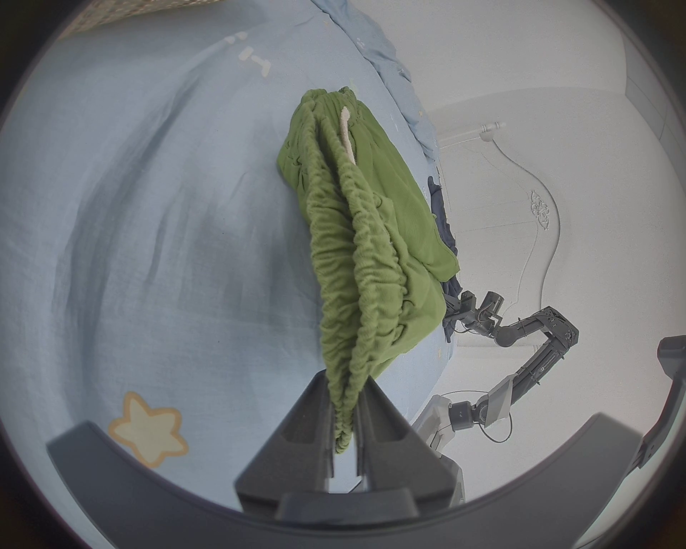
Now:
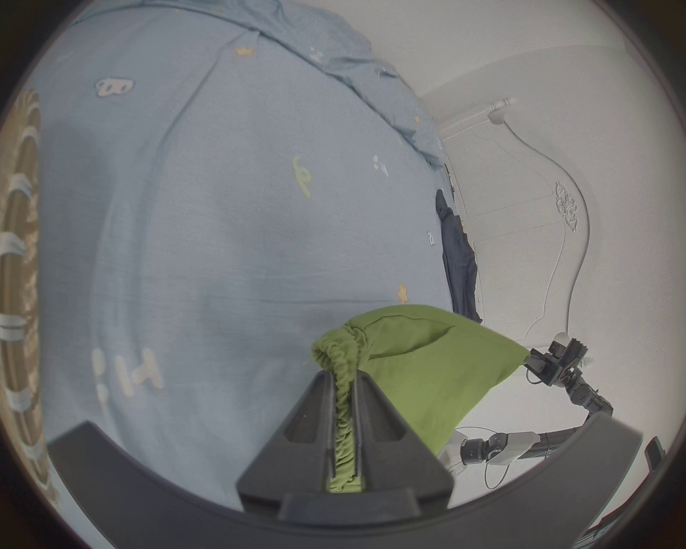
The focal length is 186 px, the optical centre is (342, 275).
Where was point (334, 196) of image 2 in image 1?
[368, 108]
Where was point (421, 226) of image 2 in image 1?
[416, 179]
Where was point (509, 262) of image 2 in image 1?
[486, 252]
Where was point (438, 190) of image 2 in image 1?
[430, 176]
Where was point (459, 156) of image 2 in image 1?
[450, 163]
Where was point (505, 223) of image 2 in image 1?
[484, 219]
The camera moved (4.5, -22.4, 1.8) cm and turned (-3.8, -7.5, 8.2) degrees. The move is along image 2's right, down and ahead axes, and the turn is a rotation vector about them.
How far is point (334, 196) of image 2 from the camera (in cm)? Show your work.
Same point in image 1: (368, 108)
Lens distortion: too large to triangulate
Depth ~ 21.6 cm
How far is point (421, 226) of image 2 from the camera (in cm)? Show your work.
Same point in image 1: (416, 179)
Lens distortion: too large to triangulate
Depth ~ 40.9 cm
